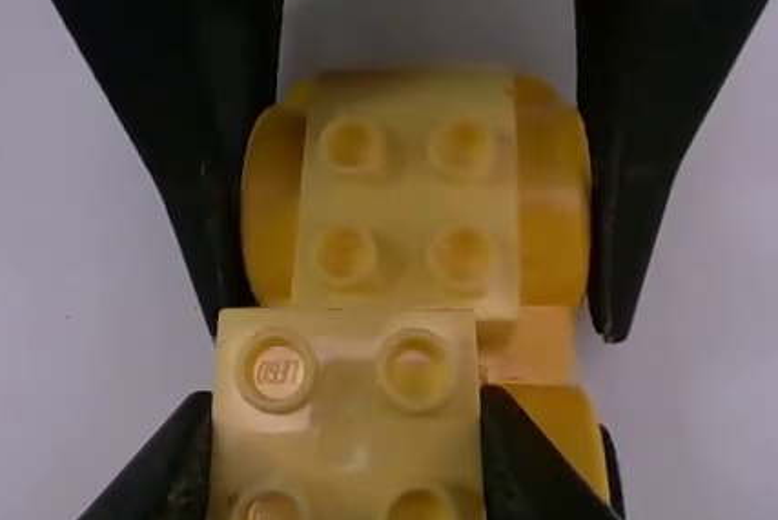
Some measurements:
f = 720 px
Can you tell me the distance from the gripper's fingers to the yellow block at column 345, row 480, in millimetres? about 15 millimetres
